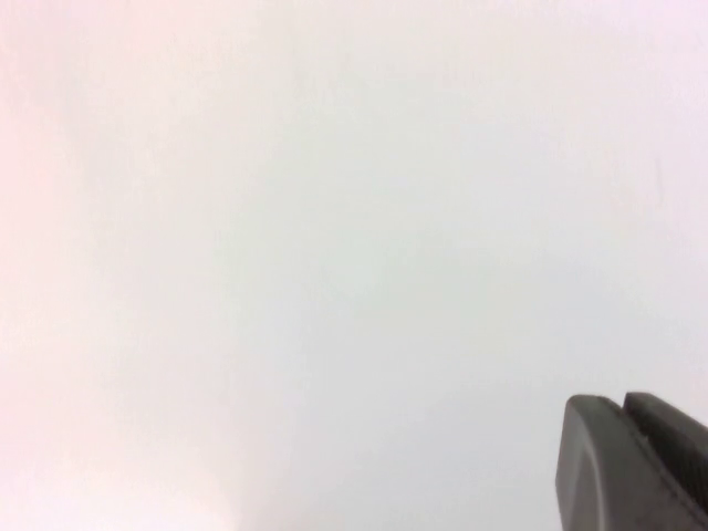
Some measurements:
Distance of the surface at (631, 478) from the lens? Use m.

0.086 metres

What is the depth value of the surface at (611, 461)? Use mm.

90 millimetres

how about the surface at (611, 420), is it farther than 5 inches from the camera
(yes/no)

no

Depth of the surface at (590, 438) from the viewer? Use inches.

3.9 inches

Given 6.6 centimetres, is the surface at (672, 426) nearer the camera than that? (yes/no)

no

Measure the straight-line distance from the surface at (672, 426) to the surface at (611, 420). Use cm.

0.9 centimetres

